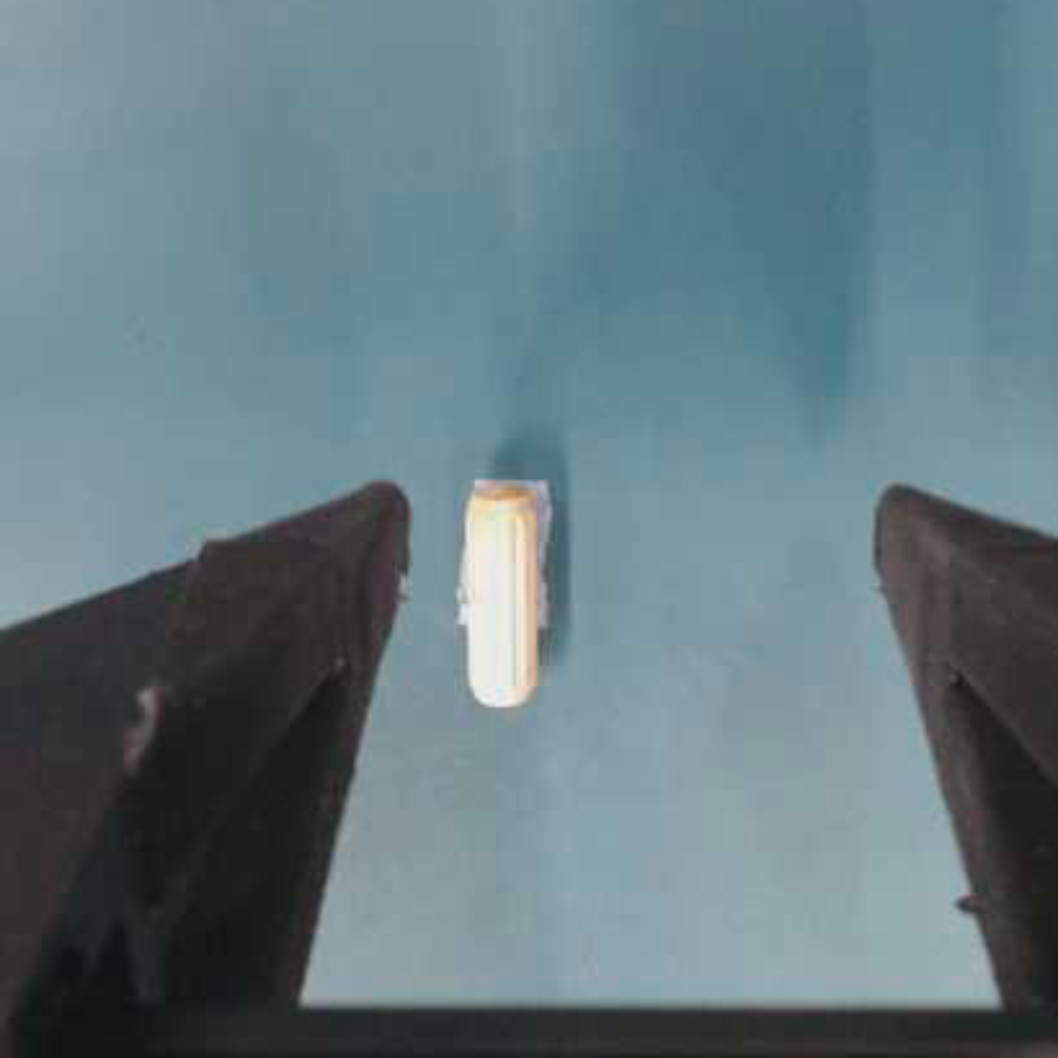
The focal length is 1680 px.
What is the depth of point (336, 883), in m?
0.19
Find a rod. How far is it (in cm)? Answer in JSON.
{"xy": [504, 589], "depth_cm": 17.2}
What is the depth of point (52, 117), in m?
0.17
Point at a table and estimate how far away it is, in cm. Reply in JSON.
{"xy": [827, 130], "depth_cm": 16.7}
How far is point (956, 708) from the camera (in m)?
0.13
